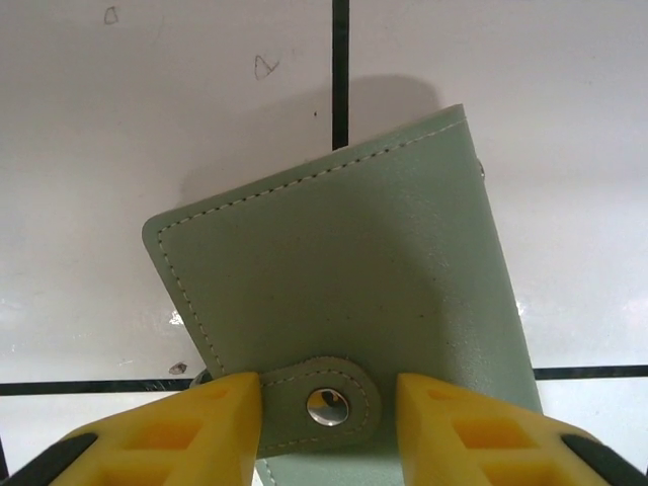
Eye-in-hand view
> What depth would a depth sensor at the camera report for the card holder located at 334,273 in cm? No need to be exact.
8 cm
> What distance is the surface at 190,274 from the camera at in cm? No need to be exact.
8 cm
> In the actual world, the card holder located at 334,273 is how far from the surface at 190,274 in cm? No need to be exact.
3 cm
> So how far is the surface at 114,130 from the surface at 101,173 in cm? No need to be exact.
1 cm
